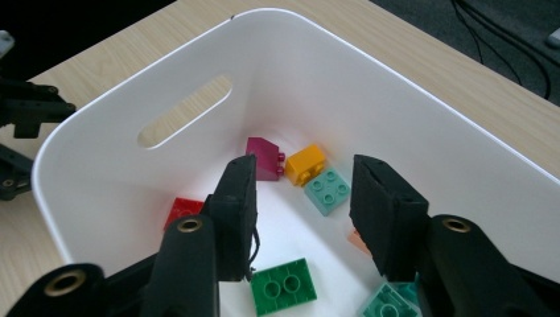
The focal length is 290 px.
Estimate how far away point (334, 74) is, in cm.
19.8
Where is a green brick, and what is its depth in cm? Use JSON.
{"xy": [283, 284], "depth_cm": 22.5}
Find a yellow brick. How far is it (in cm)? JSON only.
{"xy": [304, 163], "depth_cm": 27.0}
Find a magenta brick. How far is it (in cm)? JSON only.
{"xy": [263, 157], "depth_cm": 26.5}
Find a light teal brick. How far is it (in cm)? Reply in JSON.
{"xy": [326, 189], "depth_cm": 26.7}
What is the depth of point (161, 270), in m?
0.054
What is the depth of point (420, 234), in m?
0.073
